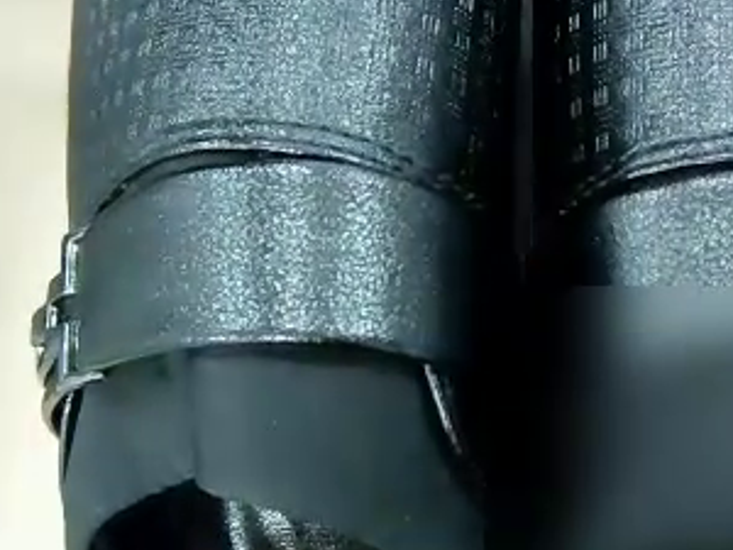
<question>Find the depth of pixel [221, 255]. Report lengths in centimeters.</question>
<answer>10.2 cm</answer>
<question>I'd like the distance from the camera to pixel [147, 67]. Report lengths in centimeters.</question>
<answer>11.2 cm</answer>
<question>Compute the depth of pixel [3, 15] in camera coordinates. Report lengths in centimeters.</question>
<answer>34.3 cm</answer>
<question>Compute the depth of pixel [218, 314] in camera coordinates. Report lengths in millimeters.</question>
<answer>101 mm</answer>
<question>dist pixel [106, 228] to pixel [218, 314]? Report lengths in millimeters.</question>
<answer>24 mm</answer>
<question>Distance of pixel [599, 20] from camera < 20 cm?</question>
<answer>yes</answer>
